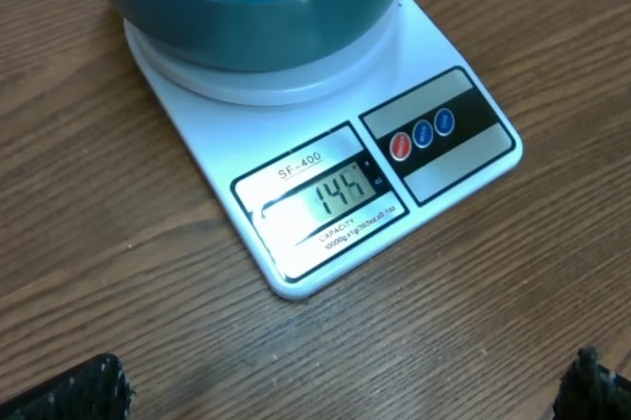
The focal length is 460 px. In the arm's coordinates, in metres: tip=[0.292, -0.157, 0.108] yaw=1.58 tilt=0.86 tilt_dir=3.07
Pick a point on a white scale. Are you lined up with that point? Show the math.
White scale: at (454, 156)
Where the gripper would land, going straight down: (324, 397)
Offset right in the image ≈ 0.062 m
Offset up in the image ≈ 0.116 m
Image right, in the arm's axes = (cos(yaw), sin(yaw)) = (cos(1.58), sin(1.58)) = (-0.009, 1.000)
Image up, in the arm's axes = (-sin(yaw), cos(yaw)) = (-1.000, -0.009)
Move = offset right × image right + offset up × image up = 0.062 × (-0.009, 1.000) + 0.116 × (-1.000, -0.009) = (-0.117, 0.061) m
New position = tip + move = (0.292, -0.157) + (-0.117, 0.061) = (0.175, -0.096) m
Length of the move = √((-0.117)² + 0.061²) = 0.132 m
Lined up (within 0.02 m)? 0.132 ≥ 0.02, so no
